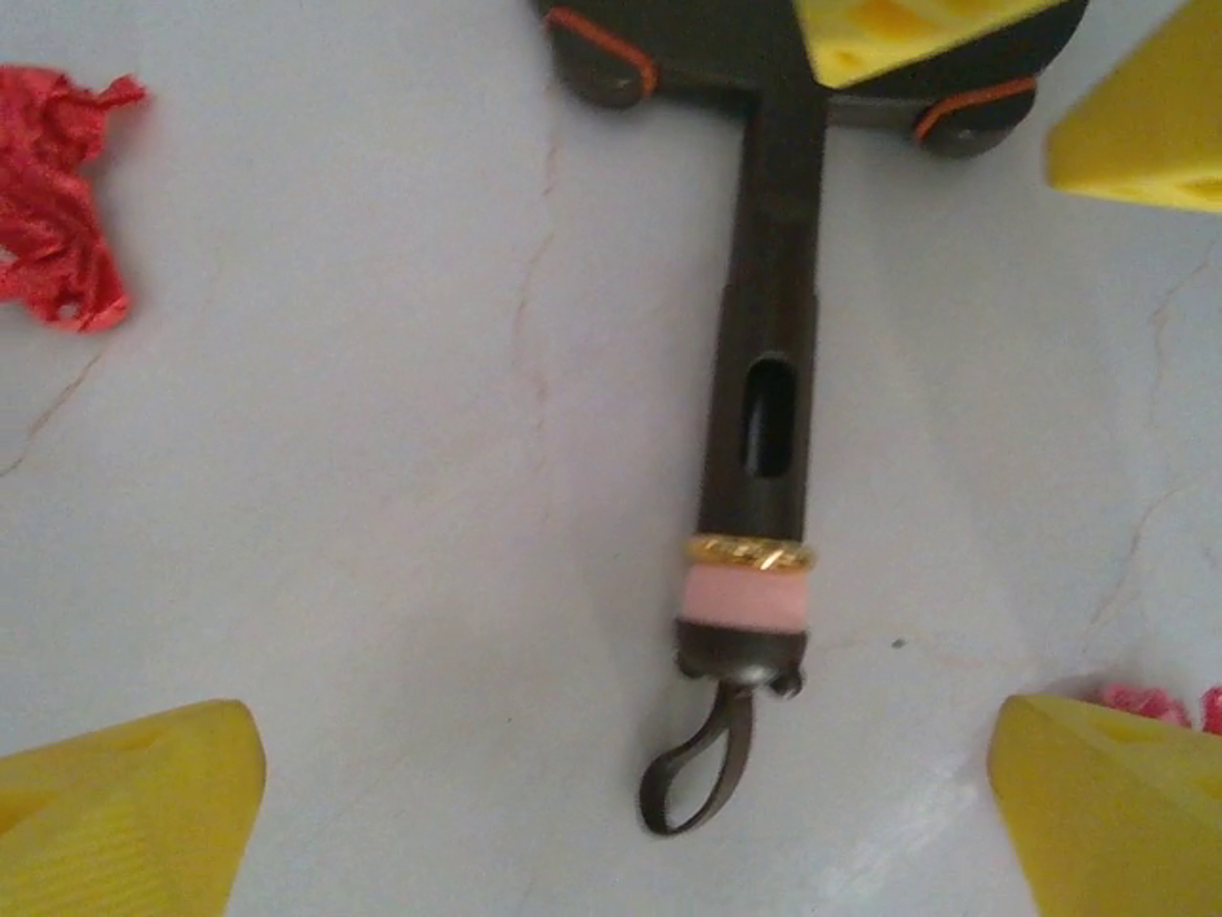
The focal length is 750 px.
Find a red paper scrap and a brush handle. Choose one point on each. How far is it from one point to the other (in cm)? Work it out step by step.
Red paper scrap: at (58, 213), depth ≈ 17.1 cm
Brush handle: at (764, 344), depth ≈ 16.6 cm
Gap across the image ≈ 16.4 cm
Depth gap = 17.1 - 16.6 = 0.5 cm
Total distance = √(gap across the image² + depth gap²) = √(16.4² + 0.5²) = 16.4 cm
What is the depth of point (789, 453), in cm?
16.3
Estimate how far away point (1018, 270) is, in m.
0.196
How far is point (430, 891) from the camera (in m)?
0.170
